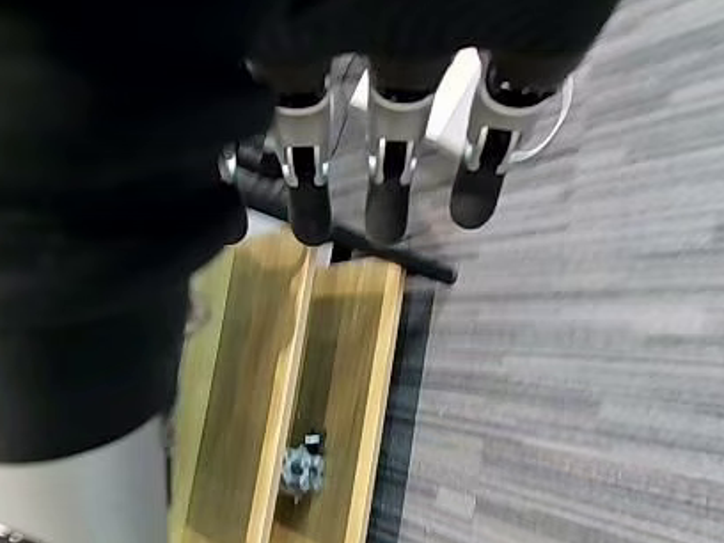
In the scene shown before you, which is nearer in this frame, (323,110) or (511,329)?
(323,110)

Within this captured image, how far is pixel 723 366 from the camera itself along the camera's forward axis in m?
0.664

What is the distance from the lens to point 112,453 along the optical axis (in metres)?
0.056

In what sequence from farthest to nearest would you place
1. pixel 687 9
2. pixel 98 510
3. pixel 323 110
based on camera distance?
1. pixel 687 9
2. pixel 323 110
3. pixel 98 510

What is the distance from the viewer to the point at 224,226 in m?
0.062

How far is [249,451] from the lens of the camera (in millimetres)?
749

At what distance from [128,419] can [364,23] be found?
56mm

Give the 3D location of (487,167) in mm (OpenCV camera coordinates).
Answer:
(28, -23, 138)

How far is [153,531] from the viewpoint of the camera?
0.065m

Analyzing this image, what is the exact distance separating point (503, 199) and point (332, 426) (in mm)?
457

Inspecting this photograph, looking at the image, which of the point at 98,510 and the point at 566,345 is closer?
the point at 98,510

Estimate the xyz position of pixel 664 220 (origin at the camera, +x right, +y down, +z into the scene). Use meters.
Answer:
(0.369, -0.057, 0.759)

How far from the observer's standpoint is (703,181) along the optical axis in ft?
2.441

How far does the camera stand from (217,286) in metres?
0.916

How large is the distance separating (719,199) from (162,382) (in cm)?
79.8

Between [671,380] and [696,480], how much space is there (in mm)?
114

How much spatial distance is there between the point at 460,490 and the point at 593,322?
0.304 metres

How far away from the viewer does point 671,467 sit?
0.661 m

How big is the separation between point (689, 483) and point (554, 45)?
70.4 cm

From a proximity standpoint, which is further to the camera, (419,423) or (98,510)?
(419,423)

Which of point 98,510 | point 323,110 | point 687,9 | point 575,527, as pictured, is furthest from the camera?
point 687,9

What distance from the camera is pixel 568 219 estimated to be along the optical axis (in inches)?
33.54

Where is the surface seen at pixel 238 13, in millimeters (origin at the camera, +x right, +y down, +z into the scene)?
(-12, -24, 54)
